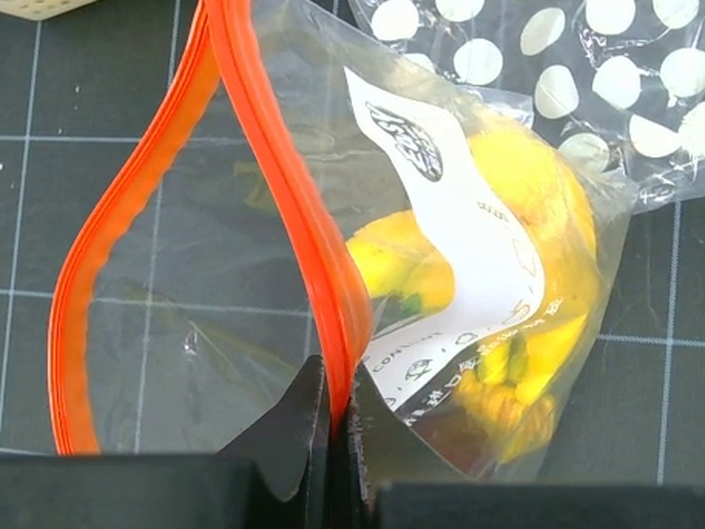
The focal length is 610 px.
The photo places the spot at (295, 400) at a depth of 112 millimeters.
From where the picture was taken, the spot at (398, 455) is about 87 millimeters away.
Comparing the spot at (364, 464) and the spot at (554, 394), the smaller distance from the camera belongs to the spot at (364, 464).
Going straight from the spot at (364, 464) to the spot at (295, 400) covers 32 millimeters.
